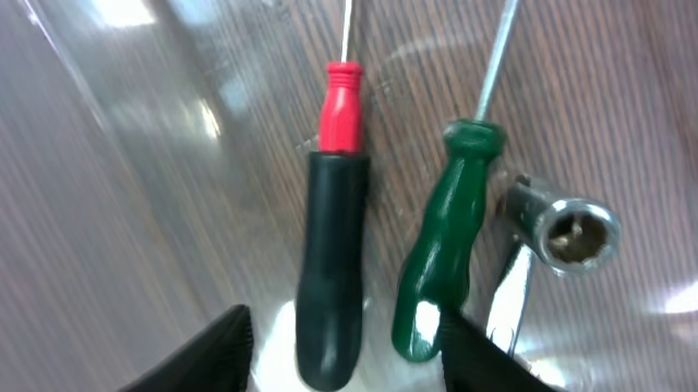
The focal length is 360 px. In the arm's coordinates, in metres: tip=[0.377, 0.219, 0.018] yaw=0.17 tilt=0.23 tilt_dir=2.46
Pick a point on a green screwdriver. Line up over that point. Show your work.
Green screwdriver: at (442, 273)
Spot straight below the gripper: (344, 324)
Offset right in the picture ≈ 0.025 m
Offset up in the picture ≈ 0.014 m
Picture right, in the arm's axes = (cos(yaw), sin(yaw)) = (cos(0.17), sin(0.17)) = (0.986, 0.169)
Picture up, in the arm's axes = (-sin(yaw), cos(yaw)) = (-0.169, 0.986)
Move = offset right * picture right + offset up * picture up = 0.025 * (0.986, 0.169) + 0.014 * (-0.169, 0.986) = (0.022, 0.018) m
Goal = tip + move = (0.377, 0.219) + (0.022, 0.018) = (0.399, 0.237) m
Distance to move = sqrt(0.022^2 + 0.018^2) = 0.028 m
Lined up already (within 0.02 m)? 0.028 >= 0.02, so no
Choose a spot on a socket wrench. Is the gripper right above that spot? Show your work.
Socket wrench: at (562, 230)
Spot straight below the gripper: (344, 324)
Offset right in the picture ≈ 0.046 m
Offset up in the picture ≈ 0.033 m
Picture right, in the arm's axes = (cos(yaw), sin(yaw)) = (cos(0.17), sin(0.17)) = (0.986, 0.169)
Picture up, in the arm's axes = (-sin(yaw), cos(yaw)) = (-0.169, 0.986)
Move = offset right * picture right + offset up * picture up = 0.046 * (0.986, 0.169) + 0.033 * (-0.169, 0.986) = (0.040, 0.040) m
Goal = tip + move = (0.377, 0.219) + (0.040, 0.040) = (0.417, 0.259) m
Distance to move = sqrt(0.040^2 + 0.040^2) = 0.057 m
Lined up (within 0.02 m)? 0.057 >= 0.02, so no
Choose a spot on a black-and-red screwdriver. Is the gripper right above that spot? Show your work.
Black-and-red screwdriver: at (333, 261)
Spot straight below the gripper: (344, 324)
Offset right in the picture ≈ -0.003 m
Offset up in the picture ≈ 0.018 m
Picture right, in the arm's axes = (cos(yaw), sin(yaw)) = (cos(0.17), sin(0.17)) = (0.986, 0.169)
Picture up, in the arm's axes = (-sin(yaw), cos(yaw)) = (-0.169, 0.986)
Move = offset right * picture right + offset up * picture up = -0.003 * (0.986, 0.169) + 0.018 * (-0.169, 0.986) = (-0.006, 0.017) m
Goal = tip + move = (0.377, 0.219) + (-0.006, 0.017) = (0.371, 0.236) m
Distance to move = sqrt((-0.006)^2 + 0.017^2) = 0.018 m
Lined up (within 0.02 m)? 0.018 < 0.02, so yes
